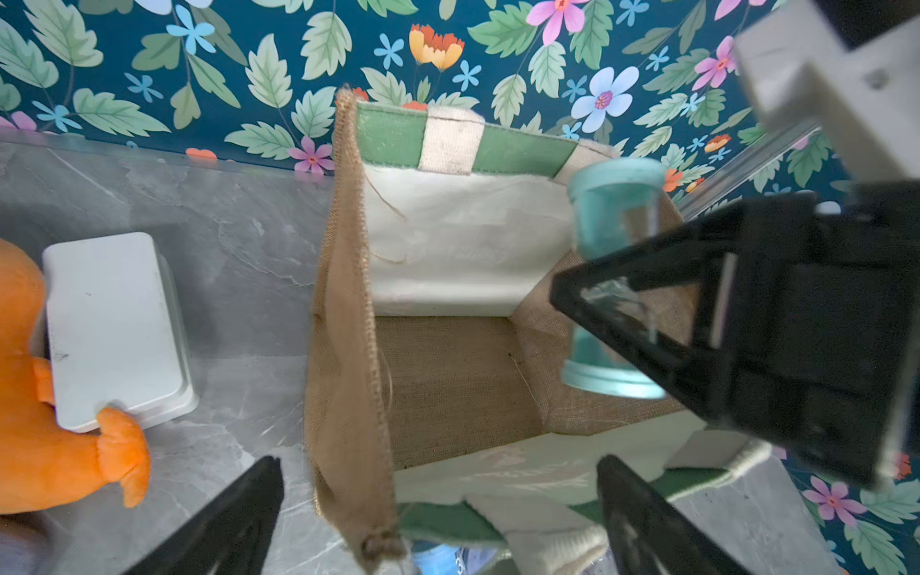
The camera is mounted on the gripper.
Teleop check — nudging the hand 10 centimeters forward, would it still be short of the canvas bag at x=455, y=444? yes
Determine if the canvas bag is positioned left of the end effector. no
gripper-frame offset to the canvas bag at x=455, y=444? 1.1 centimeters to the right, 19.5 centimeters down, 16.6 centimeters forward
